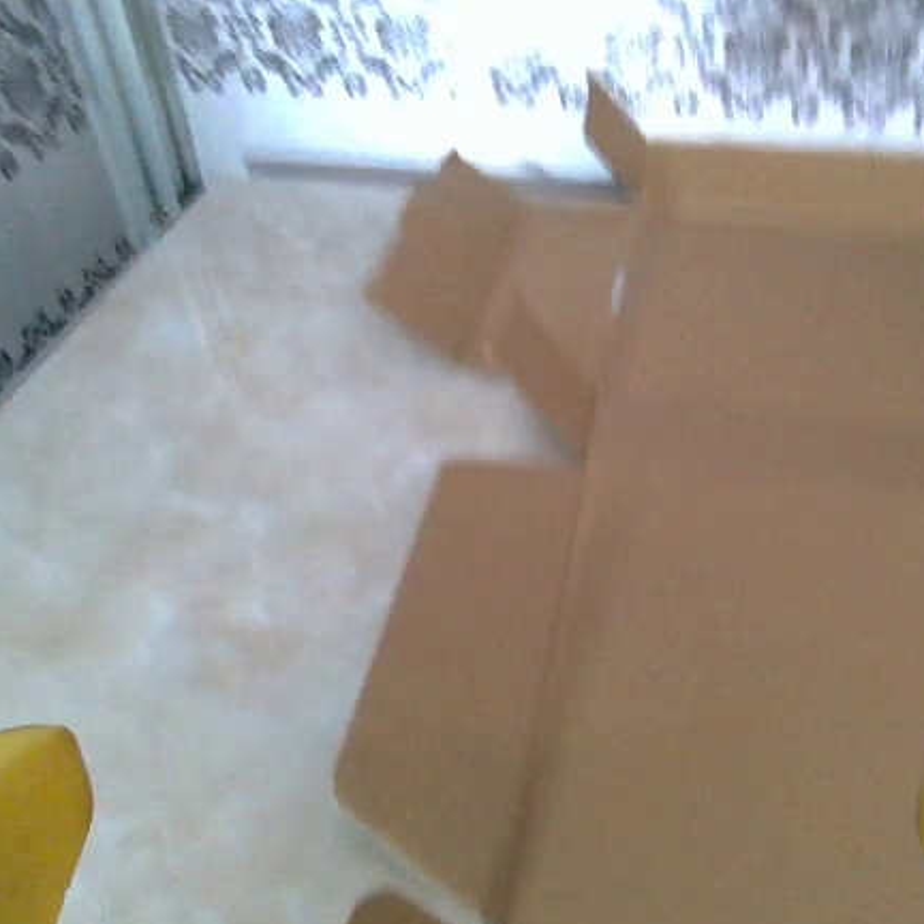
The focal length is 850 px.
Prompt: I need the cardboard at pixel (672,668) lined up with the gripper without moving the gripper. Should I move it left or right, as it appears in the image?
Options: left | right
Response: left

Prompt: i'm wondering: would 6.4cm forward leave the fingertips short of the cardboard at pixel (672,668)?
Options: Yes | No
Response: Yes

